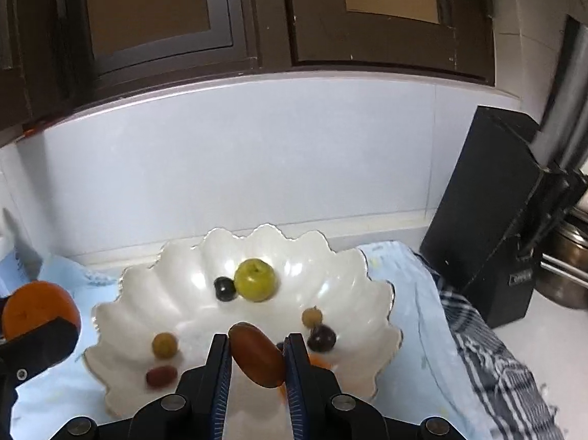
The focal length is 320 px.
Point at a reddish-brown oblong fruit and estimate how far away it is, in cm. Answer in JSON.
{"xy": [257, 355], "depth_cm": 11.2}
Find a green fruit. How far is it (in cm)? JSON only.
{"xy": [255, 280], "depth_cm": 34.3}
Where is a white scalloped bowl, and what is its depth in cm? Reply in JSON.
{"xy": [181, 278], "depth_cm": 37.1}
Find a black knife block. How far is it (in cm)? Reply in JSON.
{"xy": [502, 213], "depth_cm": 23.1}
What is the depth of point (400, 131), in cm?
35.0
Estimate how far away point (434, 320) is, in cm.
30.3
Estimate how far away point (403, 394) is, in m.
0.24
